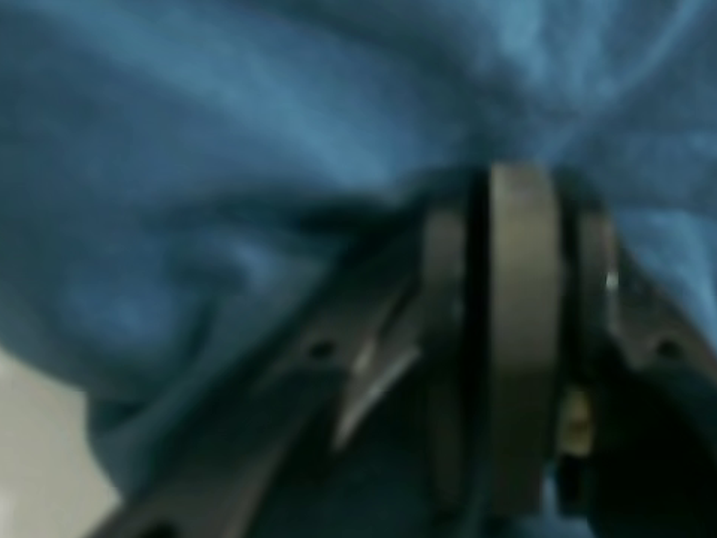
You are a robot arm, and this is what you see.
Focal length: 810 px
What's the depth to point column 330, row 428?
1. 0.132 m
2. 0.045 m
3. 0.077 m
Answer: 3
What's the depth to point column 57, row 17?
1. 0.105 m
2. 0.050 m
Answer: 1
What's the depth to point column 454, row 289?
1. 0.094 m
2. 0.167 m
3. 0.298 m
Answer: 1
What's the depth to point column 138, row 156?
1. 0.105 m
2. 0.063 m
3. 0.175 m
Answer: 1
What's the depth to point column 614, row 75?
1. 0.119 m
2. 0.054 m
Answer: 1
